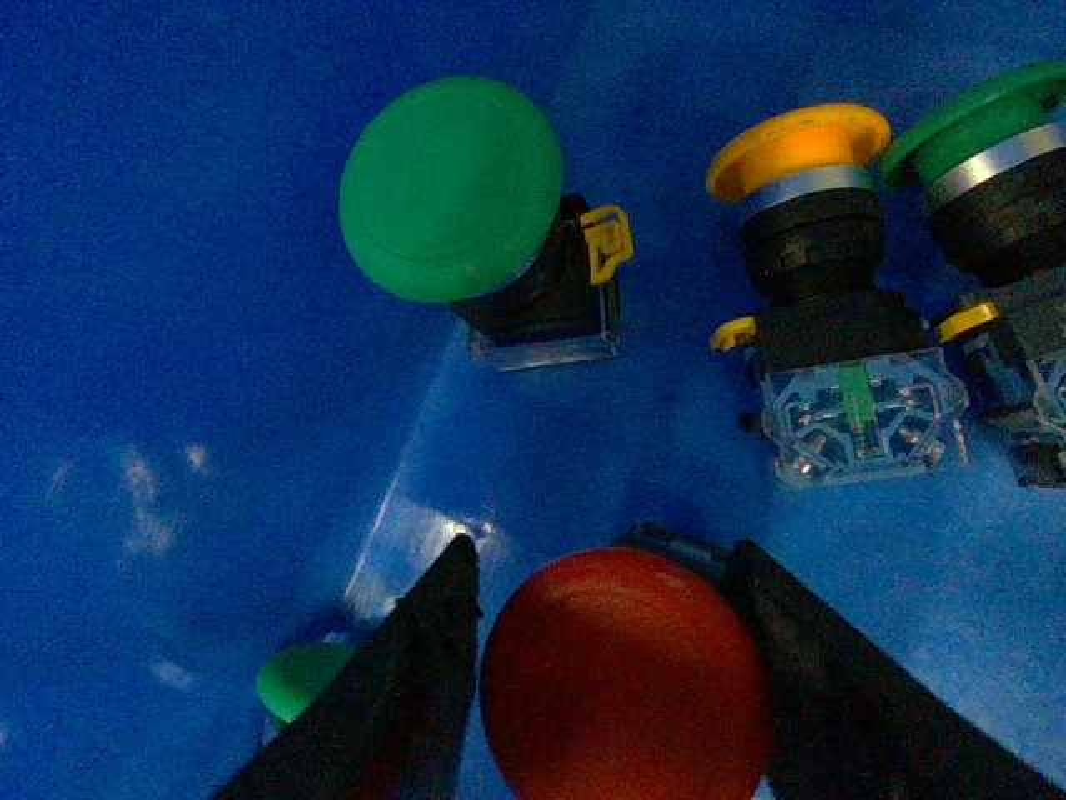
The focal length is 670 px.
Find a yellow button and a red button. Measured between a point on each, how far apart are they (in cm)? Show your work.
Yellow button: pixel (800, 159), depth ≈ 13.6 cm
Red button: pixel (625, 684), depth ≈ 8.0 cm
Difference in the image plane ≈ 9.5 cm
Depth difference = 13.6 - 8.0 = 5.6 cm
Distance = √(difference in the image plane² + depth difference²) = √(9.5² + 5.6²) = 11.0 cm
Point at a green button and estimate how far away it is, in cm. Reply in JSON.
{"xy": [452, 187], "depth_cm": 10.3}
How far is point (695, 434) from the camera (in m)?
0.169
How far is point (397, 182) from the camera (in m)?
0.105
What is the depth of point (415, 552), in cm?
17.9
